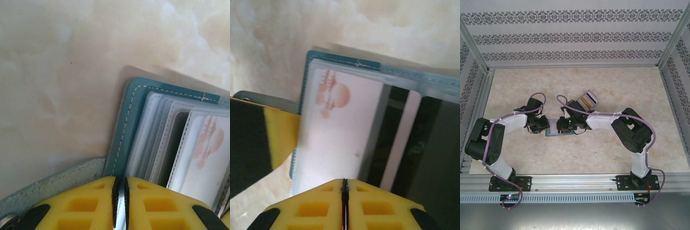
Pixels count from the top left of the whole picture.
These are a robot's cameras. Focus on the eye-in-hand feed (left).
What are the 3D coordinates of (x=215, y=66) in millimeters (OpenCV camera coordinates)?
(54, -26, 99)

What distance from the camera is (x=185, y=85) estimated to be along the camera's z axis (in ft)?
0.311

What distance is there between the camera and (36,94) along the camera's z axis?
2.79 inches

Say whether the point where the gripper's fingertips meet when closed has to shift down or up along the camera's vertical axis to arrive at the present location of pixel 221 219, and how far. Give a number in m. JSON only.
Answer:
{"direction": "down", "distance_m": 0.024}

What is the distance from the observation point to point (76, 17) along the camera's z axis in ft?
0.221

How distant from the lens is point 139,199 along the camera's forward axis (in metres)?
0.067

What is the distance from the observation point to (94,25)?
7.1 centimetres

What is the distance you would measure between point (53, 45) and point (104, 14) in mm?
22

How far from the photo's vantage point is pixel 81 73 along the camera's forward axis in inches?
2.93

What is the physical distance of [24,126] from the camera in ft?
0.239

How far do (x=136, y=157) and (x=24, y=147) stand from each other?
0.155ft

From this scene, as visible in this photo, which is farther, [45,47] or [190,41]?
[190,41]

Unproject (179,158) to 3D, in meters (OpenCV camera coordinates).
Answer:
(0.030, 0.020, 0.087)

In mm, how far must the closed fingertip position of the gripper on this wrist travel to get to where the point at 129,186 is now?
17

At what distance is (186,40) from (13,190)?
10.1cm

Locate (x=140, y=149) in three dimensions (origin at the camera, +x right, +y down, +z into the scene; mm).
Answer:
(11, 15, 85)

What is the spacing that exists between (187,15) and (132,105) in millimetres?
48

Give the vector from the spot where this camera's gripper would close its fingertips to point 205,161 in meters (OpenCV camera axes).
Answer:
(0.043, -0.011, 0.002)

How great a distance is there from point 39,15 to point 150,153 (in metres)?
0.069

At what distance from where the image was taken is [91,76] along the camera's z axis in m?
0.076

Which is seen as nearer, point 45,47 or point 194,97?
point 45,47

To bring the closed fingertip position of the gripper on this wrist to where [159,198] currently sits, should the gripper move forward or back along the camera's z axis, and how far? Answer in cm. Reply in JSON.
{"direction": "back", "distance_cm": 2.4}

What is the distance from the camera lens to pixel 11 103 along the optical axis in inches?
2.70

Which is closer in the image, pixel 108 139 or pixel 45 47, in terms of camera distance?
pixel 45 47

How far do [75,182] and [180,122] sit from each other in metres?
0.053
